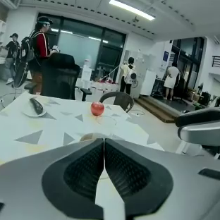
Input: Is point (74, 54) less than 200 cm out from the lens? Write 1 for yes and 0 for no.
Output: 0
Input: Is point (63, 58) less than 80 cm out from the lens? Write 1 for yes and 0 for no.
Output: 0
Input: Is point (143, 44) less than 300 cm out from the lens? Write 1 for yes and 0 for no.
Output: 0
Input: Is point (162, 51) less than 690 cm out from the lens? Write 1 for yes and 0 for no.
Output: 1
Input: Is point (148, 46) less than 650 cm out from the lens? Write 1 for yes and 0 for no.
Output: 1
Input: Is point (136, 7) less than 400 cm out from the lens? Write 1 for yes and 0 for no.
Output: 1
